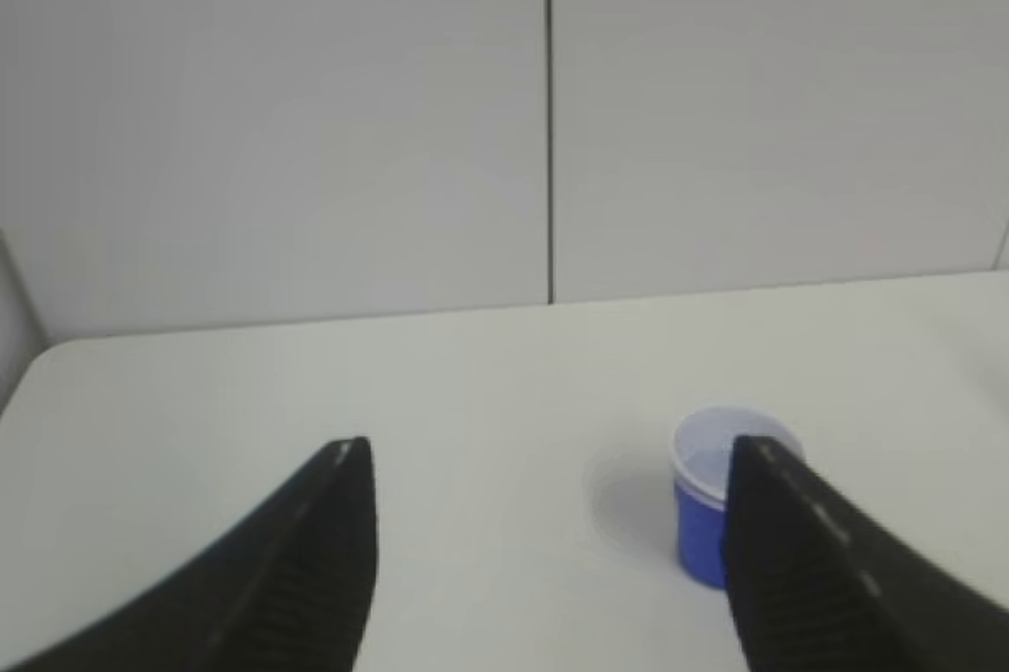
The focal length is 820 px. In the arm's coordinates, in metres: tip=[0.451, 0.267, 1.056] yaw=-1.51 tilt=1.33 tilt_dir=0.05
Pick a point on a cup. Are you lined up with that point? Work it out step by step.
Cup: at (702, 529)
Going straight down, the gripper lands: below the image
Gap right in the image ≈ 0.094 m
Gap up in the image ≈ 0.194 m
Image right, in the arm's axes = (cos(yaw), sin(yaw)) = (cos(-1.51), sin(-1.51)) = (0.061, -0.998)
Image up, in the arm's axes = (-sin(yaw), cos(yaw)) = (0.998, 0.061)
Move = gap right · image right + gap up · image up = 0.094 · (0.061, -0.998) + 0.194 · (0.998, 0.061) = (0.199, -0.082) m
New position = tip + move = (0.451, 0.267) + (0.199, -0.082) = (0.650, 0.185) m
Length of the move = √(0.199² + (-0.082)²) = 0.215 m
Lined up (within 0.02 m)? 0.215 ≥ 0.02, so no
